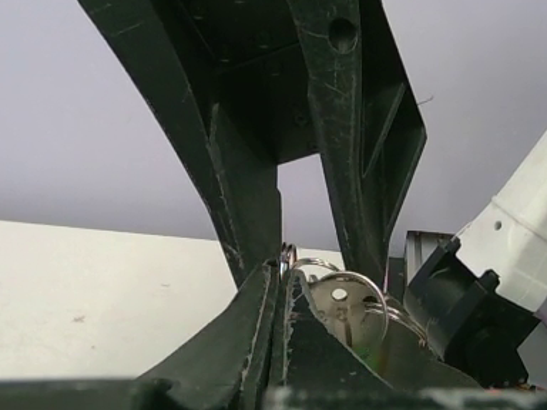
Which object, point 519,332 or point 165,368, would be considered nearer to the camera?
point 165,368

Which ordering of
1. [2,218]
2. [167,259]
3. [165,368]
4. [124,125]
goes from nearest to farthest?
[165,368], [167,259], [124,125], [2,218]

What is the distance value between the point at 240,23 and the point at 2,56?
2.194 feet

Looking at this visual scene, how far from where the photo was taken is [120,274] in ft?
2.198

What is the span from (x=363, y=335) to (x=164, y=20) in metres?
0.111

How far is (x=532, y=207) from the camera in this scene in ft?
1.223

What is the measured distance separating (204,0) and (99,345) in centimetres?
45.5

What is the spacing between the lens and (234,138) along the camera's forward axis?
193 millimetres

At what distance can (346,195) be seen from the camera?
163 mm

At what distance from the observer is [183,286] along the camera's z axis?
0.647 meters

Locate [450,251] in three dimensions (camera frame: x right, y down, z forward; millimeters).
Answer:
(131, 34, 407)

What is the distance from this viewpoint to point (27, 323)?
1.937 ft

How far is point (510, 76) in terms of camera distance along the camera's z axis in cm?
63.3

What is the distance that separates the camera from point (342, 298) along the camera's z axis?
0.502ft

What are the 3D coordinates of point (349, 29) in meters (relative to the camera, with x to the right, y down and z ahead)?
(0.022, -0.050, 0.160)

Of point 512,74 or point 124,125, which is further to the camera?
point 124,125

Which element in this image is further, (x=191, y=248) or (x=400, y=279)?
(x=191, y=248)

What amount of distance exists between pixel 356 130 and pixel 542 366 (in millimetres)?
466

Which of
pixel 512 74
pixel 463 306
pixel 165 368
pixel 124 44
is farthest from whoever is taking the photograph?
pixel 512 74

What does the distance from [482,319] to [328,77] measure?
274 millimetres

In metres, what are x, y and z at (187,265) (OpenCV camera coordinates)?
(-0.104, 0.074, 0.688)

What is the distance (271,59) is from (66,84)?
24.49 inches

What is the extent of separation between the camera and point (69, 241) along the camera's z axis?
74.1 cm
